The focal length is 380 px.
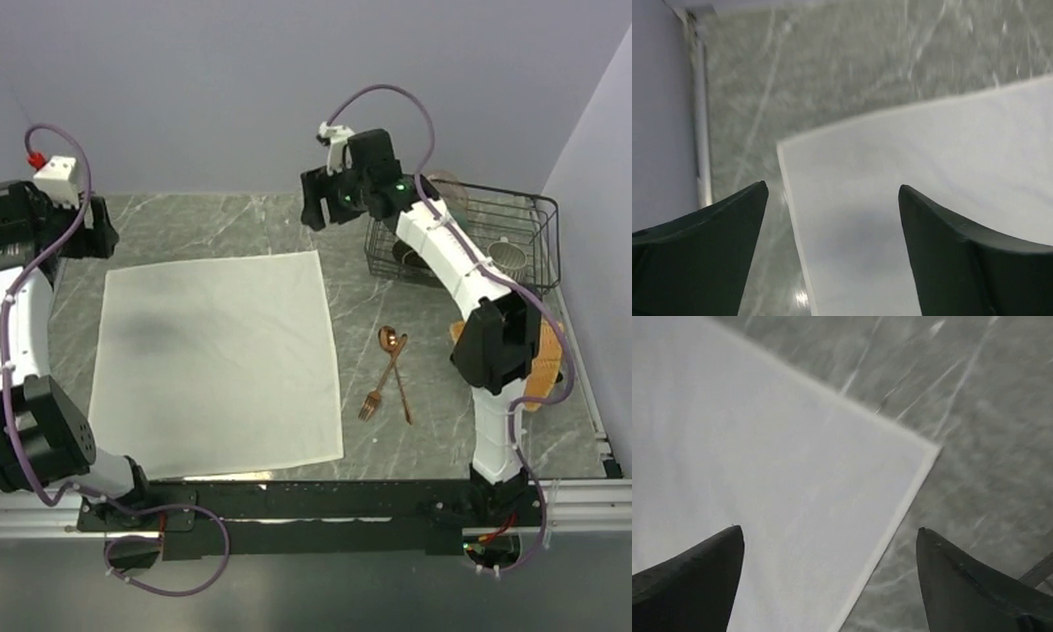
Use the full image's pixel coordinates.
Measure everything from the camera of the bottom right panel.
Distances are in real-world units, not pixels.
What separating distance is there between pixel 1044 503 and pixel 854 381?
210mm

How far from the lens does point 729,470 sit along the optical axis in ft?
1.288

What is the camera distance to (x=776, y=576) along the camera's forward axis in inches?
14.66

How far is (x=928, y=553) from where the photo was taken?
122mm

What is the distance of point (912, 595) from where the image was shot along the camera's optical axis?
34.7 cm

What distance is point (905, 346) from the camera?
1.219 ft

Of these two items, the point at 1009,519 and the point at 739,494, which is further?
the point at 739,494

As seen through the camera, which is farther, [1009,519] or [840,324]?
[840,324]

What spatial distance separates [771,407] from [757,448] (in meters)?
0.044

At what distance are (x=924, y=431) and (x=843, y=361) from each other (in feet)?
0.351

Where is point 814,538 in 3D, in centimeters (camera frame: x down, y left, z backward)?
(6.3, 2.8, -36.9)

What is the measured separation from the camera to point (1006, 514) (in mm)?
339

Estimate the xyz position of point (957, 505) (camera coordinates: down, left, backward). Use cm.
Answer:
(2.9, -10.6, -34.8)

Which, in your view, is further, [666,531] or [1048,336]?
[666,531]

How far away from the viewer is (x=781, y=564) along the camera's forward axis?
373mm

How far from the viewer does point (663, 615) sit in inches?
3.20

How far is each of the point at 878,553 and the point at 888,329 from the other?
0.716ft

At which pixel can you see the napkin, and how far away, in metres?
(718, 454), 0.397 metres
